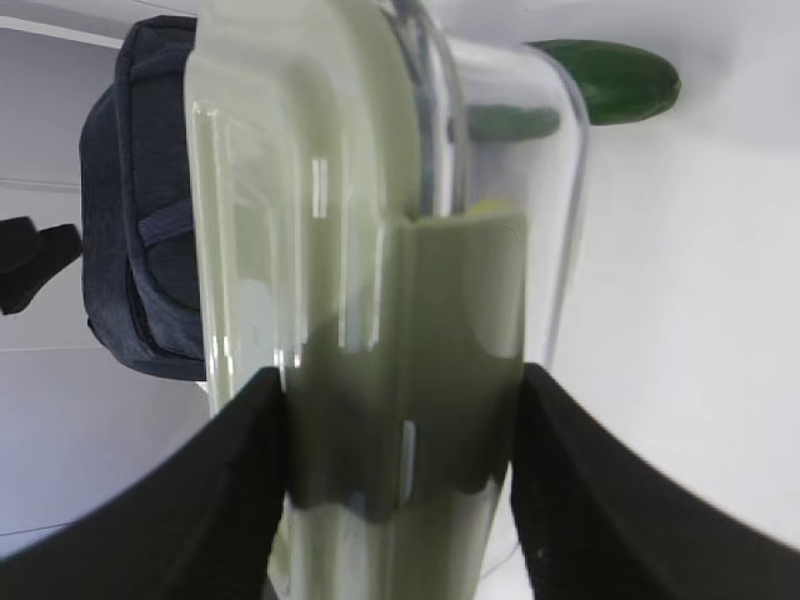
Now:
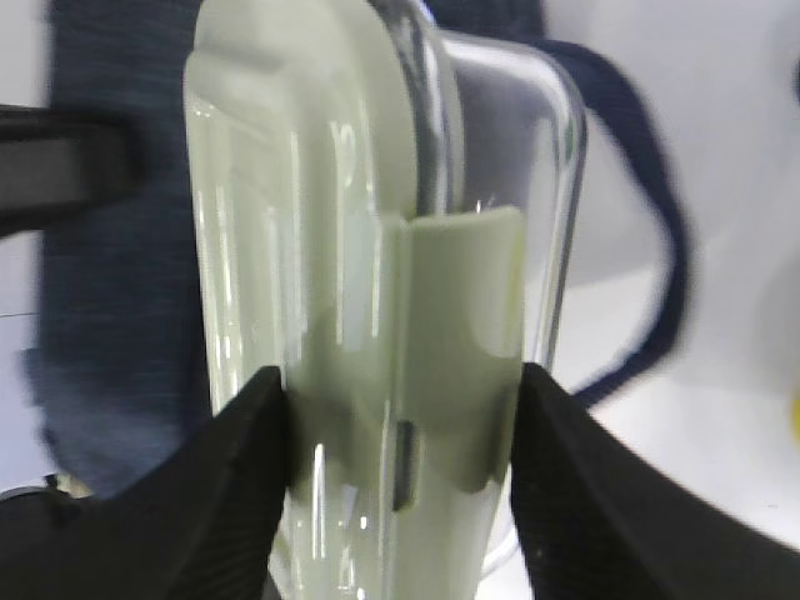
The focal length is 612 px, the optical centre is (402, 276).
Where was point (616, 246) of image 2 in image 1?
hidden
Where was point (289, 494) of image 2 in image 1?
moved
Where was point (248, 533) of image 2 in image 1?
on the gripper
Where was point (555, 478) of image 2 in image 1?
on the gripper
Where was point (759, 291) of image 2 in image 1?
hidden
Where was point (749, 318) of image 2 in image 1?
hidden
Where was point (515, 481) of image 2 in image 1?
on the gripper
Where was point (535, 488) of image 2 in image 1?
on the gripper
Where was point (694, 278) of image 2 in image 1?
hidden
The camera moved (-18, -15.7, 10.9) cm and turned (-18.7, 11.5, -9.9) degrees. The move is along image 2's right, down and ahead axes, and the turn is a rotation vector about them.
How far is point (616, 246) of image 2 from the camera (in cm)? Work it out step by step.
Same point in image 1: hidden, so can't triangulate
Depth by eye ~ 30.2 cm
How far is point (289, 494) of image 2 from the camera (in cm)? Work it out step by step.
Same point in image 1: it moved, so can't triangulate
Depth by eye ~ 11.5 cm
